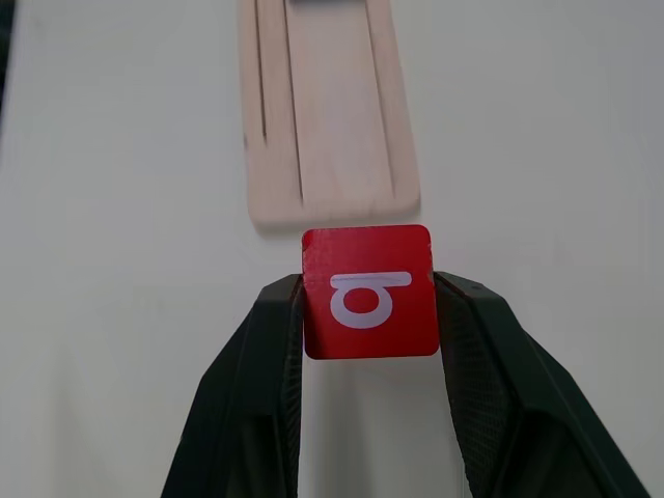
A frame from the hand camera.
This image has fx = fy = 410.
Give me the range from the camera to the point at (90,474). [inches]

I'd estimate 5.5 in.

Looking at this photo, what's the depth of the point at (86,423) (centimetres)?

About 14.4 cm.

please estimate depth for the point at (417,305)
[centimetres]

It's about 9.2 cm away.

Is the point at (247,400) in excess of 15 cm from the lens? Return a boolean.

False

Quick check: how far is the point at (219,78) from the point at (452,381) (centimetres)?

~15.1 cm

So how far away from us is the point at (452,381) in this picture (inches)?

I'd estimate 3.5 in.

